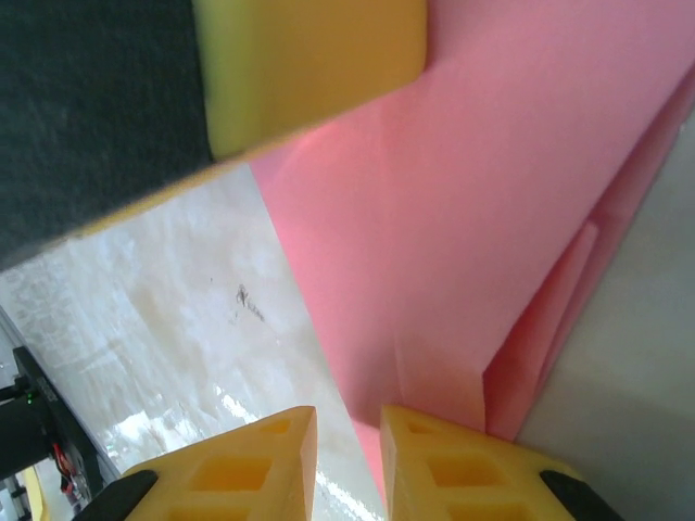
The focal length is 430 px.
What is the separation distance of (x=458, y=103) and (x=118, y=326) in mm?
193

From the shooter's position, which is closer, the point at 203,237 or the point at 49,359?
the point at 203,237

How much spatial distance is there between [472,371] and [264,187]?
0.061m

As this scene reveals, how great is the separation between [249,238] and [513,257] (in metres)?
0.068

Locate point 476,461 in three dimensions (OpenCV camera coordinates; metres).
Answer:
(0.021, 0.032, 0.070)

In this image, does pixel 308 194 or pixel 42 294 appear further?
pixel 42 294

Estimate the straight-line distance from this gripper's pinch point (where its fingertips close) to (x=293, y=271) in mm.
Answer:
37

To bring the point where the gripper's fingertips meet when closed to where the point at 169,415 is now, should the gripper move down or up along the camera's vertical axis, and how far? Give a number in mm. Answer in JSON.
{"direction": "down", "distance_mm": 30}

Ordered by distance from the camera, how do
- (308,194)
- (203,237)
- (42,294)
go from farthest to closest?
(42,294) → (203,237) → (308,194)

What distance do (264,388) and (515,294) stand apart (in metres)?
0.083

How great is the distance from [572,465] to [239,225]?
89 millimetres

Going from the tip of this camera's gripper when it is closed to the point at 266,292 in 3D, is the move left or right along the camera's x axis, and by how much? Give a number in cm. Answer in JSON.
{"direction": "left", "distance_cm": 2.2}

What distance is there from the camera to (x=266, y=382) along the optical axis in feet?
0.402

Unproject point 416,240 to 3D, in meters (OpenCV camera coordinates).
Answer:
(0.012, -0.004, 0.076)

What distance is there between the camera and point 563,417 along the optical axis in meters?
0.066

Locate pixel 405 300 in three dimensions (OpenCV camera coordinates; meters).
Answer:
(0.011, 0.007, 0.081)

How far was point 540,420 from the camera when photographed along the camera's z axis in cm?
6.9

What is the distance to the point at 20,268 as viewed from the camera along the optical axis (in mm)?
335

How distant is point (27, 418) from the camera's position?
14.15 inches

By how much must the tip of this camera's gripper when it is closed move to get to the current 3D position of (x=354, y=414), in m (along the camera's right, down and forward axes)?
(0.001, -0.001, 0.006)

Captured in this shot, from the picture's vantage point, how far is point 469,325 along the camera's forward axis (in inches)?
2.86

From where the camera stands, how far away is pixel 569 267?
0.060 m

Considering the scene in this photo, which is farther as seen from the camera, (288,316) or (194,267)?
(194,267)

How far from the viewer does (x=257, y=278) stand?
0.367 feet

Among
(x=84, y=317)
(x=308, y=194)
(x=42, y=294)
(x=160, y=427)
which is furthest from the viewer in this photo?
(x=42, y=294)

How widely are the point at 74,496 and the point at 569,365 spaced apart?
0.469 meters

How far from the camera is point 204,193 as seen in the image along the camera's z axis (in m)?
0.119
